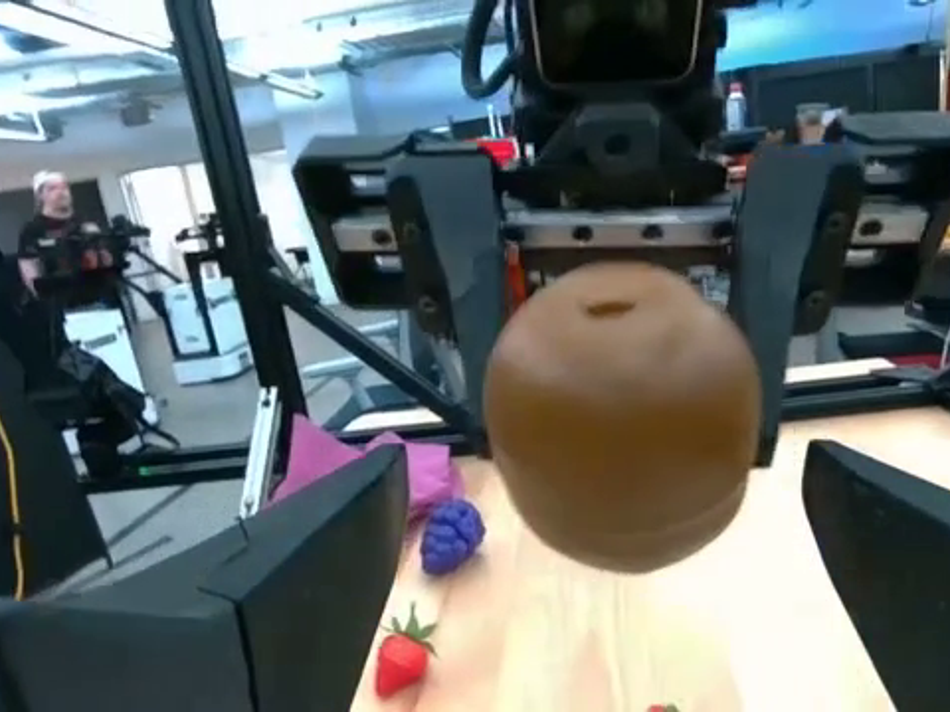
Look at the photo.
What is the remaining forward travel for the fingers to reach the strawberry at (x=406, y=651), in mm? Number only. -> 206
L/R offset to the strawberry at (x=406, y=651) from the tips, in mm? -> left: 94
